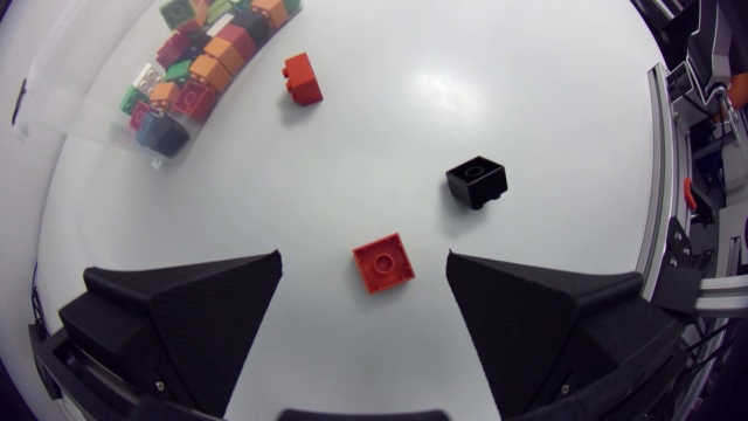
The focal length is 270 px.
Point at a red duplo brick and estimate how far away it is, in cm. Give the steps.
Pixel: (382, 262)
Edges: (361, 273), (406, 255)
Size in the image = √((406 - 361)² + (273 - 255)²) = 48 px
Actual size ≈ 3.2 cm
Distance from the camera = focal length × actual size / size in the image = 270 × 3.2 / 48 = 18.0 cm
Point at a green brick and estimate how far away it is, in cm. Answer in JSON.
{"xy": [178, 11], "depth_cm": 11.9}
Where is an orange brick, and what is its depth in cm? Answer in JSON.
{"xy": [219, 50], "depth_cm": 18.6}
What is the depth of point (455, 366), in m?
0.16
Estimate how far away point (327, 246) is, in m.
0.19
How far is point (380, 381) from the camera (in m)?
0.17
